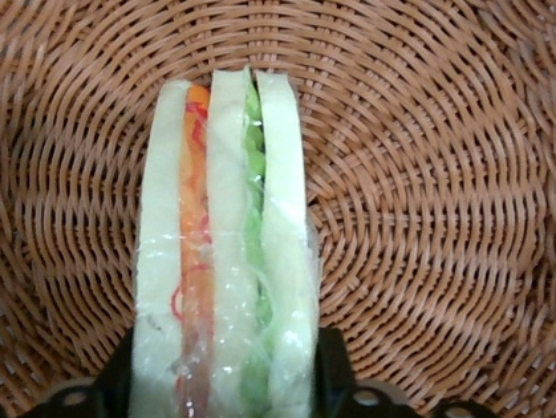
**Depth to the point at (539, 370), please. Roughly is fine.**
Depth: 8 in.

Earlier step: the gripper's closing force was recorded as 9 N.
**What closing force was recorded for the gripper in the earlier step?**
The recorded closing force was 9 N.

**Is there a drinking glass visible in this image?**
No, there is no drinking glass visible in the image.

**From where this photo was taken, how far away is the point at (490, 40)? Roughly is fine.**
The point at (490, 40) sits about 8 in away.

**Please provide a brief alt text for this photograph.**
Wrapped sandwich against brown wickerwork

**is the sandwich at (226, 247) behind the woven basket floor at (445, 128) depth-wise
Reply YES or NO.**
NO.

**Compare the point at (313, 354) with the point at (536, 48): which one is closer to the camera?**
The point at (313, 354) is closer.

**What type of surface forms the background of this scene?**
A brown woven wicker surface

